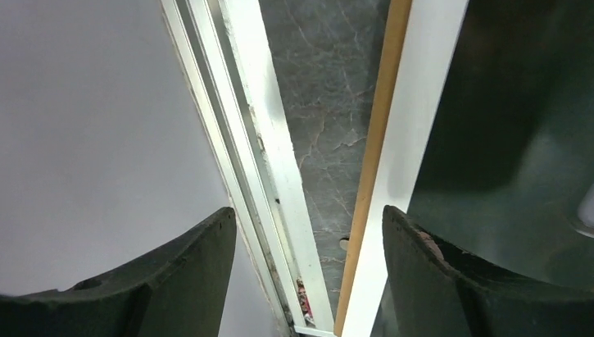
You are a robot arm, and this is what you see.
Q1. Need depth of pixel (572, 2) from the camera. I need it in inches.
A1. 3.9

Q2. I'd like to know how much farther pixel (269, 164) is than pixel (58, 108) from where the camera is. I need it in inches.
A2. 1.6

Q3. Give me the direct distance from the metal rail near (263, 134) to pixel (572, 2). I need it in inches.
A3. 5.3

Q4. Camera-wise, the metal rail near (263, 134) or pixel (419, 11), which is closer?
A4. pixel (419, 11)

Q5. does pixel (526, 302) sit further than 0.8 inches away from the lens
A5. Yes

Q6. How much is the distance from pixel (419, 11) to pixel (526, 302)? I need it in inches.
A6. 3.9

